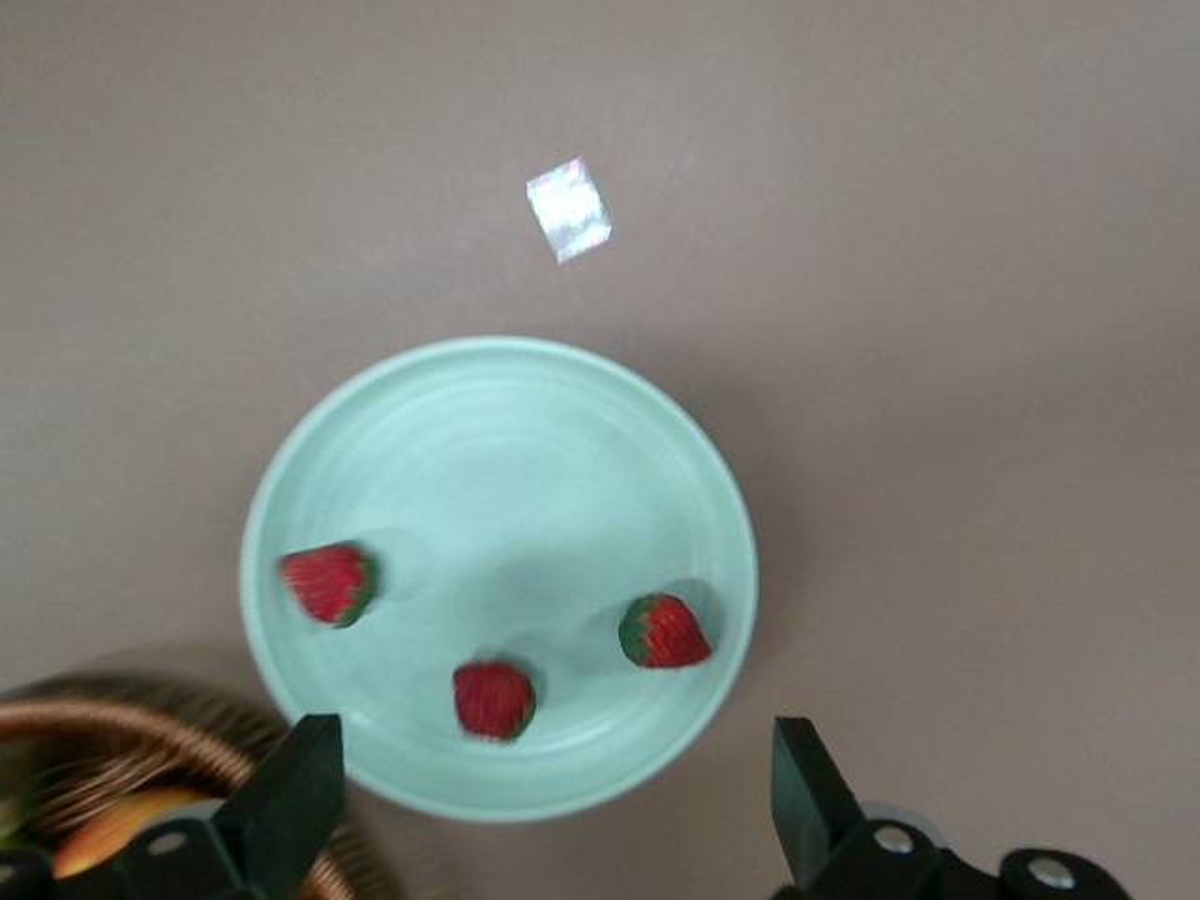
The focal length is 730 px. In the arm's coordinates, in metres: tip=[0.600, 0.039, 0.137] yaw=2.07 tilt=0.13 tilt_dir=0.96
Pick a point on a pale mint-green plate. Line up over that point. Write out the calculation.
Pale mint-green plate: pixel (527, 488)
Where the gripper would land: (561, 536)
Offset right in the image ≈ -0.014 m
Offset up in the image ≈ 0.021 m
Image right, in the arm's axes = (cos(yaw), sin(yaw)) = (cos(2.07), sin(2.07)) = (-0.479, 0.878)
Image up, in the arm's axes = (-sin(yaw), cos(yaw)) = (-0.878, -0.479)
Move = offset right · image right + offset up · image up = -0.014 · (-0.479, 0.878) + 0.021 · (-0.878, -0.479) = (-0.012, -0.022) m
New position = tip + move = (0.600, 0.039) + (-0.012, -0.022) = (0.588, 0.017) m
Distance to move = √((-0.012)² + (-0.022)²) = 0.025 m
Lined up already (within 0.02 m)? 0.025 ≥ 0.02, so no
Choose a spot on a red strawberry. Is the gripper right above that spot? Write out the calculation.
Red strawberry: pixel (660, 632)
Where the gripper would land: (561, 536)
Offset right in the image ≈ 0.038 m
Offset up in the image ≈ -0.032 m
Image right, in the arm's axes = (cos(yaw), sin(yaw)) = (cos(2.07), sin(2.07)) = (-0.479, 0.878)
Image up, in the arm's axes = (-sin(yaw), cos(yaw)) = (-0.878, -0.479)
Move = offset right · image right + offset up · image up = 0.038 · (-0.479, 0.878) + (-0.032) · (-0.878, -0.479) = (0.010, 0.049) m
New position = tip + move = (0.600, 0.039) + (0.010, 0.049) = (0.610, 0.088) m
Distance to move = √(0.010² + 0.049²) = 0.050 m
Lined up (within 0.02 m)? 0.050 ≥ 0.02, so no
